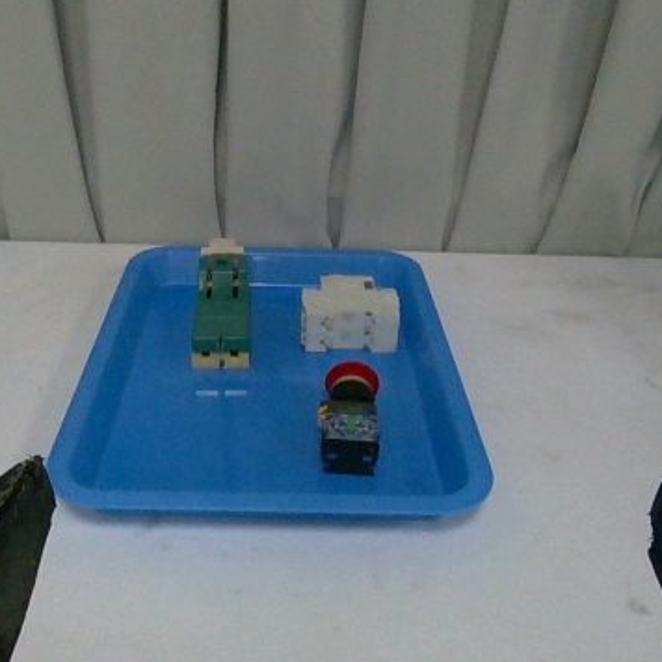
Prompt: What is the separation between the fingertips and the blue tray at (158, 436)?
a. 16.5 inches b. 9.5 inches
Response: a

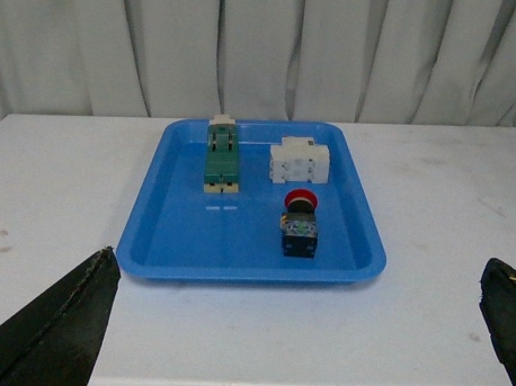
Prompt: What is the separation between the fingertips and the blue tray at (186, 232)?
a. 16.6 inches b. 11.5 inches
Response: a

